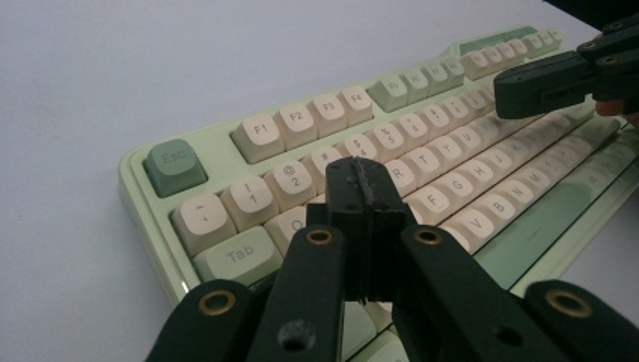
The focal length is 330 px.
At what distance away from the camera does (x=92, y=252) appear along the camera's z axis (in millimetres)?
133

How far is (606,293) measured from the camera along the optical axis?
0.554 feet

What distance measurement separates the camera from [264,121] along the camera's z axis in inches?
5.63

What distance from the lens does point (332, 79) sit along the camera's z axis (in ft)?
0.80

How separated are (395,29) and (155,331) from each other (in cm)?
31.1

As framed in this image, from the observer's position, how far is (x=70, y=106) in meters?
0.18

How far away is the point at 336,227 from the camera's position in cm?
7.7

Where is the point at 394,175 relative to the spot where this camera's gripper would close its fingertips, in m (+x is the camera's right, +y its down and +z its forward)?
(0.024, -0.009, 0.036)

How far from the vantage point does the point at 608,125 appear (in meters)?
0.22

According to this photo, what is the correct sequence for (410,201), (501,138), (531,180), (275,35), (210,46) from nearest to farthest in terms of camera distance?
1. (410,201)
2. (531,180)
3. (501,138)
4. (210,46)
5. (275,35)

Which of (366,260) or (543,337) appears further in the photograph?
(366,260)

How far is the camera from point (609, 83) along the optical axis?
0.506ft

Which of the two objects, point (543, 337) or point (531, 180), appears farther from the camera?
point (531, 180)

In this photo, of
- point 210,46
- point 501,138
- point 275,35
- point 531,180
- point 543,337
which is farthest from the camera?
point 275,35

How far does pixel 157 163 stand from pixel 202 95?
0.323 ft

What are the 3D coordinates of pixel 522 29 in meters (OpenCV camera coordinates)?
(0.184, -0.136, 0.291)

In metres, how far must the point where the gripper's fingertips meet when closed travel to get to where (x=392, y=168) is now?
0.05

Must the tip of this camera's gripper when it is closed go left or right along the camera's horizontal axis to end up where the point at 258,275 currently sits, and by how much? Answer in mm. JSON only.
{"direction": "left", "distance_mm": 31}

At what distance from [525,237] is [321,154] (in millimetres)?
97

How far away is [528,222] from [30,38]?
0.31m

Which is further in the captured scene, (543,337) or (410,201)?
(410,201)

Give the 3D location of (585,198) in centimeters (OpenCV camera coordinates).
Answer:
(14.1, 0.9, 17.0)

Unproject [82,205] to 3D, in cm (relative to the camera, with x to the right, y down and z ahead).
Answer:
(-10.5, 1.1, 14.5)

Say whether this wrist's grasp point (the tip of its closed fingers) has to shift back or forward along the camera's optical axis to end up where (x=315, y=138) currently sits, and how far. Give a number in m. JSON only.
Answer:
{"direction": "forward", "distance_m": 0.043}

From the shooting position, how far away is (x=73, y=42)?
0.21 m

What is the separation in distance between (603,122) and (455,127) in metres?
0.12

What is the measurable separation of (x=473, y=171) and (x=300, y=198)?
90 millimetres
